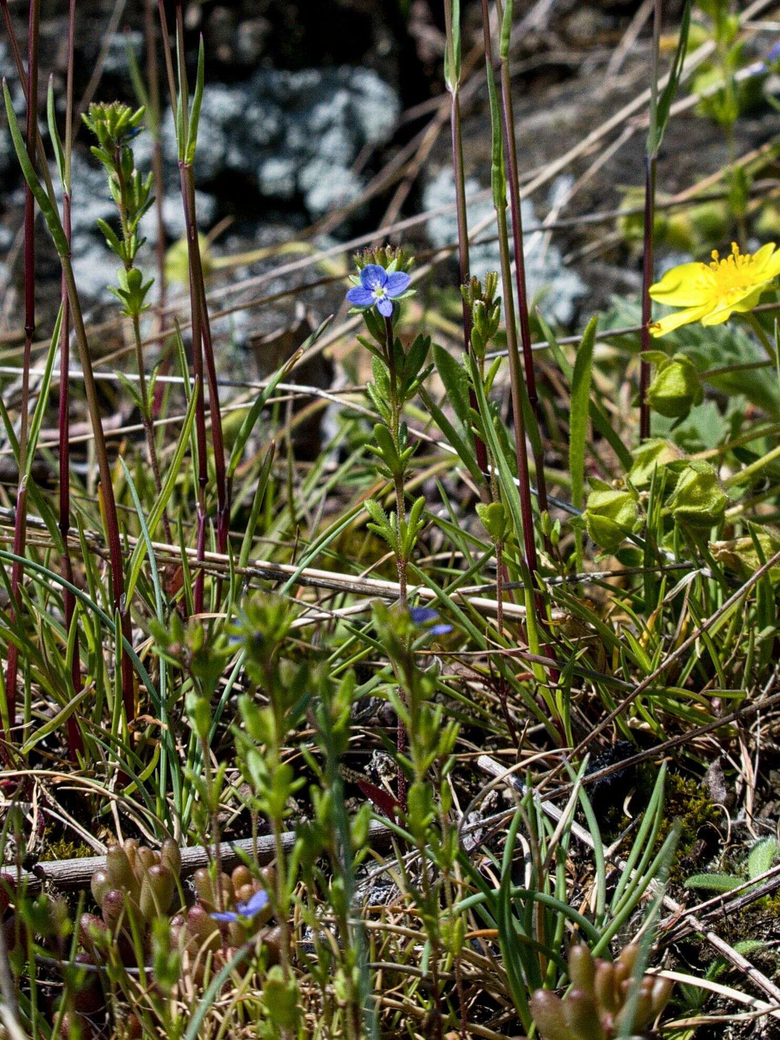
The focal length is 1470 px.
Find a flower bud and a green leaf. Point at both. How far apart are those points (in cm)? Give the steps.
Flower bud: at (698, 496), depth ≈ 14.0 cm
Green leaf: at (580, 423), depth ≈ 15.2 cm
Gap across the image ≈ 1.2 cm
Depth gap = 15.2 - 14.0 = 1.2 cm
Straight-line distance = √(gap across the image² + depth gap²) = √(1.2² + 1.2²) = 1.7 cm
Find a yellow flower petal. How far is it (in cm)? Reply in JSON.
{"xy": [684, 286], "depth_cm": 16.1}
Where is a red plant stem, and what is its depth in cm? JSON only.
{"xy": [520, 263], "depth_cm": 14.2}
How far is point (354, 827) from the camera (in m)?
0.109
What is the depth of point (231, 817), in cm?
13.5
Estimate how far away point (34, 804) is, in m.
0.138
